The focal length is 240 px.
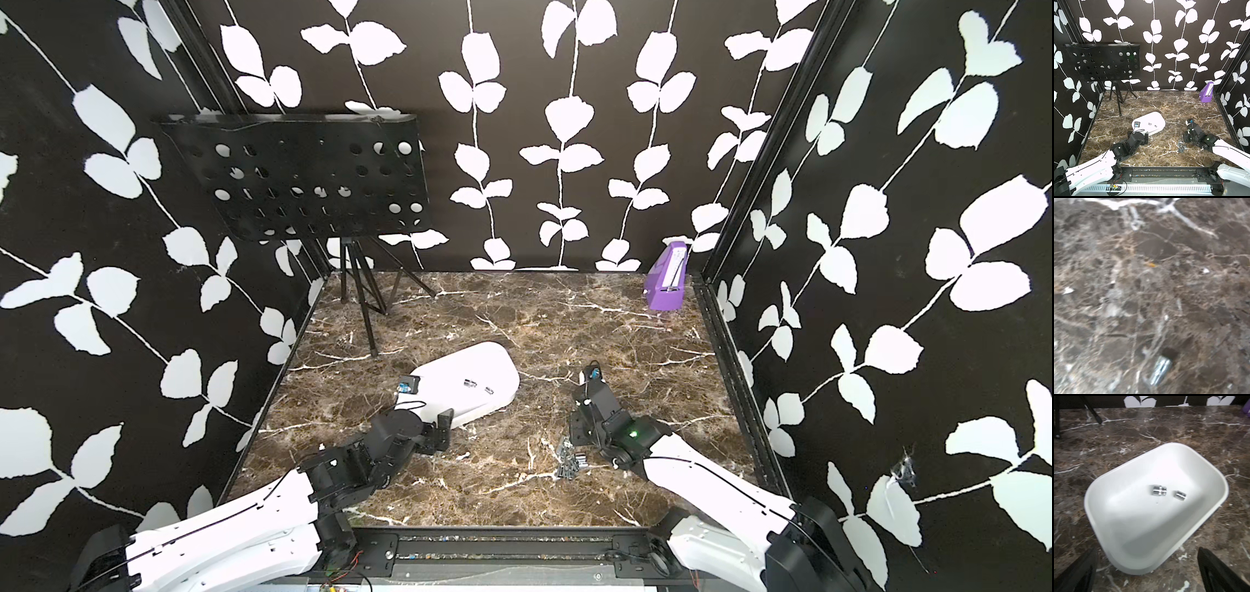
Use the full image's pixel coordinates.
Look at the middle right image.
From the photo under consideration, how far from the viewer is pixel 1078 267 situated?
0.652 ft

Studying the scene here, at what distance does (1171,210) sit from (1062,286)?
0.107 meters

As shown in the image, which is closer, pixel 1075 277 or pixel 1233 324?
pixel 1233 324

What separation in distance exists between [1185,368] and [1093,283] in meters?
0.094

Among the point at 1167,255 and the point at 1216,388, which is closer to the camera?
the point at 1216,388

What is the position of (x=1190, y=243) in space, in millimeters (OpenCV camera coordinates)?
(30, -39, 191)

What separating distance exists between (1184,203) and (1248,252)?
2.46 inches

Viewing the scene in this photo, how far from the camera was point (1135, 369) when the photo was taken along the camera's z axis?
0.588ft

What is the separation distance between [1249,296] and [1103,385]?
0.124m

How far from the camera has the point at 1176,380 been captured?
0.175 meters

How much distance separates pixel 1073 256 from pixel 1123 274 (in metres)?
0.046

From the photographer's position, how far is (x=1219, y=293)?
182mm

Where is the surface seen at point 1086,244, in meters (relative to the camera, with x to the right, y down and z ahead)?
(-0.055, -0.040, 0.201)

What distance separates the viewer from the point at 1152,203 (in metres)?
0.201

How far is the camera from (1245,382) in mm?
169

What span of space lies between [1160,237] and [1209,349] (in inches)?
3.51

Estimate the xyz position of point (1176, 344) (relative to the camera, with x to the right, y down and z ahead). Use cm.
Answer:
(1.8, 3.3, 17.9)

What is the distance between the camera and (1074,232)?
0.205 meters

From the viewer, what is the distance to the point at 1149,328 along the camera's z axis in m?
0.183

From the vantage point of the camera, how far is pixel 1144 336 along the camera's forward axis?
183mm
